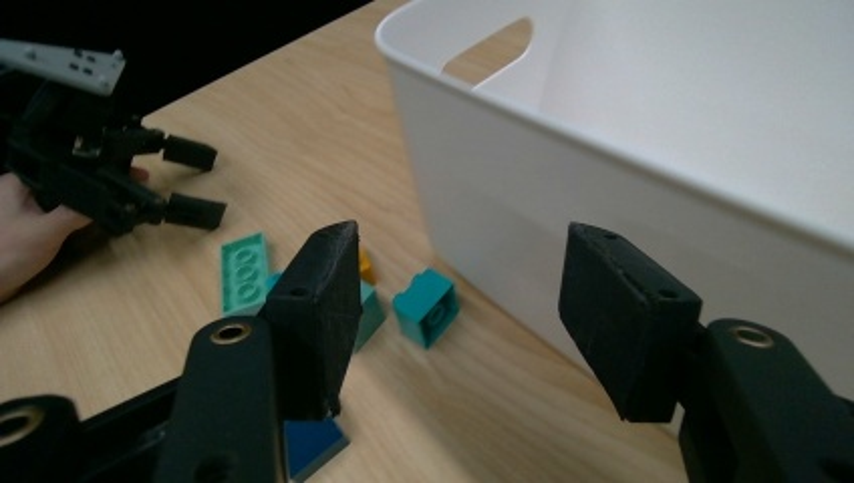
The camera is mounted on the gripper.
The teal block @ (425,306) is roughly 0.04 m across.
